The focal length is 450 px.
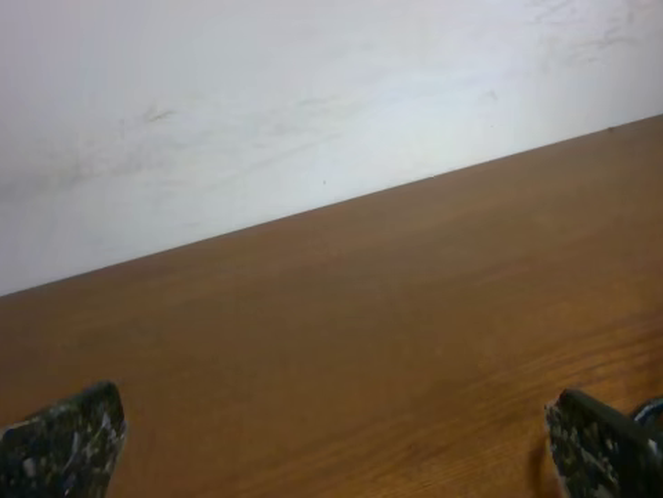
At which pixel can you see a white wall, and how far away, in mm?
[249, 96], 567 mm

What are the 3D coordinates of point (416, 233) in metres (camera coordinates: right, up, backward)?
(0.101, 0.019, -0.532)

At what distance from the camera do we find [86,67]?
1.686 ft

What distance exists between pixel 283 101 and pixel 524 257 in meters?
0.350

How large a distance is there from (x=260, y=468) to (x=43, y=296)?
1.403ft

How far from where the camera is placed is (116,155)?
56.1 cm

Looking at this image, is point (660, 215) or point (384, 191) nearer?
point (660, 215)

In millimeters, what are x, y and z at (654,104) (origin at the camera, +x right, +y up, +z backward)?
(532, 238, -715)

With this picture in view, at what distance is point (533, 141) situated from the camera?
691 mm

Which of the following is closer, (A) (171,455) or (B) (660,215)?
(A) (171,455)

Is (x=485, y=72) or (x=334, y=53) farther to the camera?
(x=485, y=72)

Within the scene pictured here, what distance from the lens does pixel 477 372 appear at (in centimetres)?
32.7

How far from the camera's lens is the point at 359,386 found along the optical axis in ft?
1.109

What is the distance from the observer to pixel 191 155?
58.2 centimetres

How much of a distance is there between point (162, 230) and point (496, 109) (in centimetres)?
50.7

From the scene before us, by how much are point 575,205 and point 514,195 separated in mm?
75

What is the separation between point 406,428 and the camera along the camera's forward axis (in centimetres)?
29.8

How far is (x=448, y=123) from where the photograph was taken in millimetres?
645
